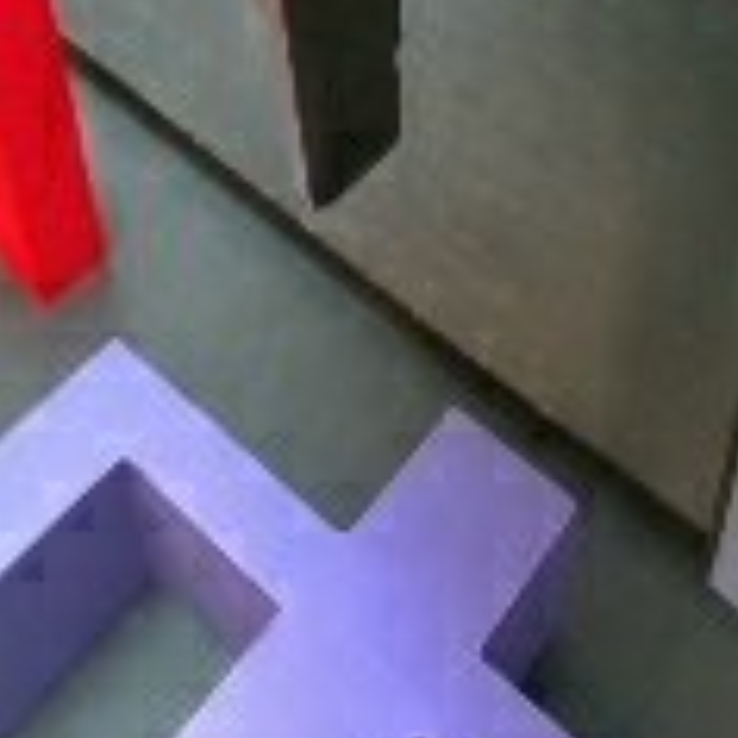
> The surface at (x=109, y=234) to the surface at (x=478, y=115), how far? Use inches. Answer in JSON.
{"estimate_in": 4.1}
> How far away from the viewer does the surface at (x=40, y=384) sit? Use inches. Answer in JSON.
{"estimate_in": 9.7}
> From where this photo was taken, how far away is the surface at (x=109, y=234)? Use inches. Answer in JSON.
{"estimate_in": 10.8}
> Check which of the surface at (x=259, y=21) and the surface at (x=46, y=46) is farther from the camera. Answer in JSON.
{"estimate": "surface at (x=259, y=21)"}
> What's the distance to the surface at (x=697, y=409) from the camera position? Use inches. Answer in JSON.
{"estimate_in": 8.1}
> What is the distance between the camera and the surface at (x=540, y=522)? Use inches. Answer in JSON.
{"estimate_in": 7.1}
